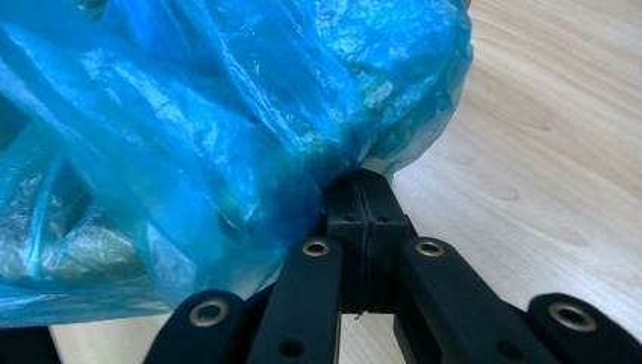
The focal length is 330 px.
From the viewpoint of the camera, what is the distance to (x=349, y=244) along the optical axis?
0.080 meters

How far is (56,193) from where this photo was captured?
89mm

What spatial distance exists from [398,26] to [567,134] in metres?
0.240

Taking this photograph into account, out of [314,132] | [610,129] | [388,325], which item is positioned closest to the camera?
[314,132]

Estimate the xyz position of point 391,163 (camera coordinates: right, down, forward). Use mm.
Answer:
(25, -6, 115)

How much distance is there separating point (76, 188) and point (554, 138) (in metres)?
0.303

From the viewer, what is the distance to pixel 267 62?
0.089 metres

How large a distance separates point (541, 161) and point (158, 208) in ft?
0.887

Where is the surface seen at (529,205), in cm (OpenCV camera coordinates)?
(15.4, 1.8, 24.1)

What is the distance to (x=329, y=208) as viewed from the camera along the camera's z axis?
86 mm

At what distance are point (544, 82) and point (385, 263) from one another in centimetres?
28.2

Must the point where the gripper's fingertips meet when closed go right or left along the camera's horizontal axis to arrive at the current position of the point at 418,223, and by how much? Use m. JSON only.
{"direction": "right", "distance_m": 0.066}

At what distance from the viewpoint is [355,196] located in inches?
3.61

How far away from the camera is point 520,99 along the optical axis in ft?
0.905

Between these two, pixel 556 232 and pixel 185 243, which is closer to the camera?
pixel 185 243

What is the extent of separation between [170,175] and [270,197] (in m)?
0.027

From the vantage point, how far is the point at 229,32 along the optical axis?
0.297 ft

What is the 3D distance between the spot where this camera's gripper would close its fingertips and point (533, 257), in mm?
186

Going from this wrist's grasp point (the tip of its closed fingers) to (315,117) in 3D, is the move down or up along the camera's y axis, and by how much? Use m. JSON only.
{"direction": "up", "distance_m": 0.023}

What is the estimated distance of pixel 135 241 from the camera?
0.285 ft

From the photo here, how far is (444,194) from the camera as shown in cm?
25.7

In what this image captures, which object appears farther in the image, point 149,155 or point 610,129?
point 610,129

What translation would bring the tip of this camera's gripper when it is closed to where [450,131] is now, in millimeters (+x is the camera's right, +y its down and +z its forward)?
(101, -49, 164)

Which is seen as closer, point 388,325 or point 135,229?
point 135,229

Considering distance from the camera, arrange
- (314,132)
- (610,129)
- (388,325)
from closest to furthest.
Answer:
1. (314,132)
2. (388,325)
3. (610,129)

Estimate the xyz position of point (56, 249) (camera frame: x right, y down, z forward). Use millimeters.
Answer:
(-69, 18, 86)

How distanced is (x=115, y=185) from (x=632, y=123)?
0.336m
